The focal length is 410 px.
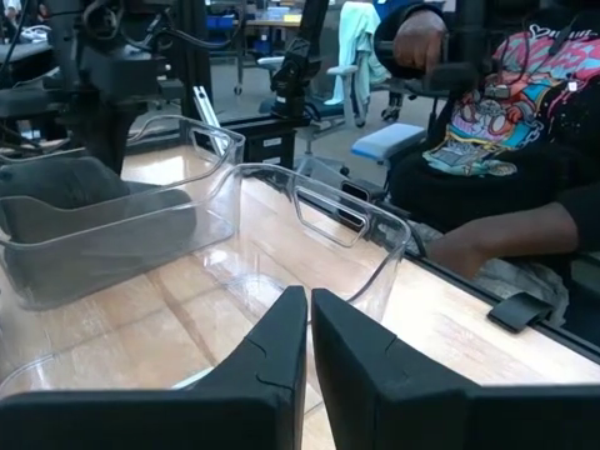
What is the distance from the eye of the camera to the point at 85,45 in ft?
1.112

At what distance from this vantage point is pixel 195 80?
29.22 inches

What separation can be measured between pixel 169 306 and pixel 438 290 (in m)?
0.255

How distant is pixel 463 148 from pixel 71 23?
646 millimetres

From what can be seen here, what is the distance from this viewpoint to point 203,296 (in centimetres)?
36.9

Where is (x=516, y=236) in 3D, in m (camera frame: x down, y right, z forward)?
(0.016, 0.286, 0.560)

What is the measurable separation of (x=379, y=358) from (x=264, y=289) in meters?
0.323

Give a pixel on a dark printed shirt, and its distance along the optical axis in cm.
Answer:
(525,125), 67.4 cm

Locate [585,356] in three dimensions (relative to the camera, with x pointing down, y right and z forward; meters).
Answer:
(0.103, 0.222, 0.332)

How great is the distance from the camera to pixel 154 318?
339mm

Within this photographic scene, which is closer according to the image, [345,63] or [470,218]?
[470,218]

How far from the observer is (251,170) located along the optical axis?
64.9 cm

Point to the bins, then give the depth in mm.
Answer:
(275,256), 434 mm

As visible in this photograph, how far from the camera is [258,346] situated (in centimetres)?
7.0

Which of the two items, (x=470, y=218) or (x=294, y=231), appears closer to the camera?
(x=294, y=231)

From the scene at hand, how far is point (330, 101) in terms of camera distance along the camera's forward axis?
285.2 centimetres

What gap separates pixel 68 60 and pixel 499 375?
0.446 m

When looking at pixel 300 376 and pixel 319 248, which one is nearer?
pixel 300 376

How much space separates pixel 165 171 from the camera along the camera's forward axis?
65.9 cm
